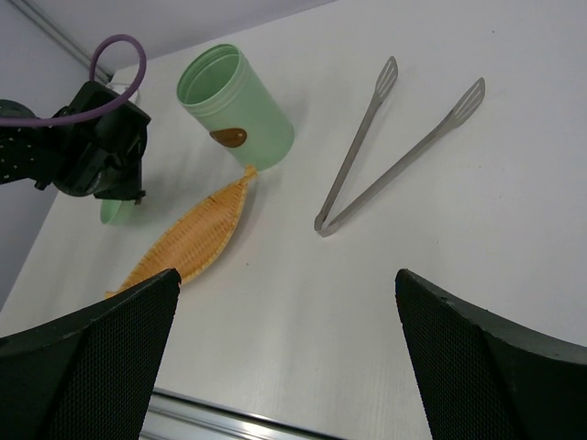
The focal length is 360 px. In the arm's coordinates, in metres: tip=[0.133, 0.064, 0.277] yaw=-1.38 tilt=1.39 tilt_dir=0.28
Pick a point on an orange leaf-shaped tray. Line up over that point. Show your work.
Orange leaf-shaped tray: pixel (194, 242)
Going straight down, the gripper lands at: (400, 358)
Gap right in the image ≈ -0.277 m
Gap up in the image ≈ 0.179 m
Image right, in the arm's axes = (cos(yaw), sin(yaw)) = (cos(-1.38), sin(-1.38)) = (0.190, -0.982)
Image up, in the arm's axes = (-sin(yaw), cos(yaw)) = (0.982, 0.190)
Move = gap right · image right + gap up · image up = -0.277 · (0.190, -0.982) + 0.179 · (0.982, 0.190) = (0.123, 0.306) m
Target = tip + move = (0.133, 0.064) + (0.123, 0.306) = (0.256, 0.370) m
Length of the move = √(0.123² + 0.306²) = 0.330 m
Lined up before moving (within 0.02 m)? 0.330 ≥ 0.02, so no
